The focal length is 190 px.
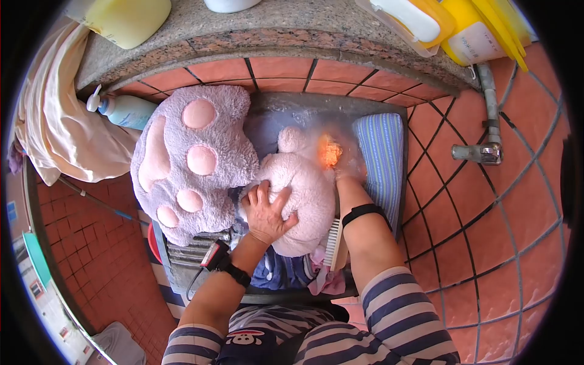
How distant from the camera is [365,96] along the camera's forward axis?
392 millimetres

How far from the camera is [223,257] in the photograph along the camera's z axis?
326 mm

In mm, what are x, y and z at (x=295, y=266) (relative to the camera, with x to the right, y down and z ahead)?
(14, 214, 442)

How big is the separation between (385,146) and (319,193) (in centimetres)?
18.0

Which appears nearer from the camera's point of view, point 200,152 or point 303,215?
point 200,152

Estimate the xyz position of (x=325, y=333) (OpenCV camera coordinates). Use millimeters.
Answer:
(53, 229, 208)

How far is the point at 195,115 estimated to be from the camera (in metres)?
0.277

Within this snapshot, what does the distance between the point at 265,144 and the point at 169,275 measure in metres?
0.488

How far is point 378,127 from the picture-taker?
364 millimetres

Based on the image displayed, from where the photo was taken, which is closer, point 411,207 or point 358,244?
point 358,244

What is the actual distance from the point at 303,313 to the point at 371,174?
374mm

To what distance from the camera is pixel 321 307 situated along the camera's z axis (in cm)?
52.6

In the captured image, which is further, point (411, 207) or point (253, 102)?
point (411, 207)

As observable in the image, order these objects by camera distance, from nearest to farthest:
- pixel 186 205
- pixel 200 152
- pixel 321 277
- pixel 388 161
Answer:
pixel 200 152 < pixel 186 205 < pixel 388 161 < pixel 321 277

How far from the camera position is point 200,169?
1.000 ft

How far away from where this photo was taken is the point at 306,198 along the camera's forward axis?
1.228 feet

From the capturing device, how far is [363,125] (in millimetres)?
394

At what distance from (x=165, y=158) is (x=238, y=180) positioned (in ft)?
0.481

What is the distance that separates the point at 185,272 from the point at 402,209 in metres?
0.639

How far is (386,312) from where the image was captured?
175mm

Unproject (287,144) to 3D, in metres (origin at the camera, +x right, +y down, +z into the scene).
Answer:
(-0.005, -0.078, 0.379)

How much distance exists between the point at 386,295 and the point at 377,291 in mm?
17

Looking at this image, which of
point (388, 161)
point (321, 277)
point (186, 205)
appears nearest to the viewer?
point (186, 205)
